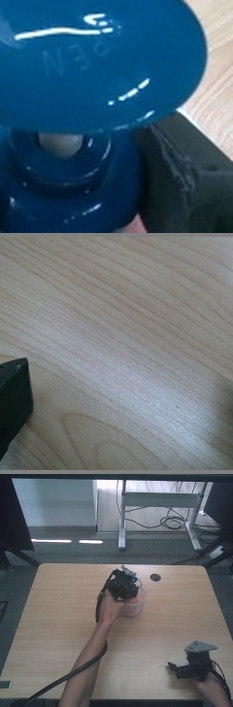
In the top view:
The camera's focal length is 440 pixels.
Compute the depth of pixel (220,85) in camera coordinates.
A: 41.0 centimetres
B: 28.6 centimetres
B: 28.6 centimetres
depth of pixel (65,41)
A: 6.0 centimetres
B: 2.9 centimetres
A: 6.0 centimetres
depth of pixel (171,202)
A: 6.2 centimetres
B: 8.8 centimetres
B: 8.8 centimetres
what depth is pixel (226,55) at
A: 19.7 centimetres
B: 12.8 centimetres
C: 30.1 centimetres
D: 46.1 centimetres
C: 30.1 centimetres
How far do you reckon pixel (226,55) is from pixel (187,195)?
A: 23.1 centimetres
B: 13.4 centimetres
A: 23.1 centimetres
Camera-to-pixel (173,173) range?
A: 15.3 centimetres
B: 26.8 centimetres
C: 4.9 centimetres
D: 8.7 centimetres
D: 8.7 centimetres
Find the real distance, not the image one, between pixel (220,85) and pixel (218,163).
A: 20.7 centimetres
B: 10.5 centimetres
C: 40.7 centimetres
A: 20.7 centimetres
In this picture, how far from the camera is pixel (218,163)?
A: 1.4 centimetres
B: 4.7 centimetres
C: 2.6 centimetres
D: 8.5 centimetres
D: 8.5 centimetres
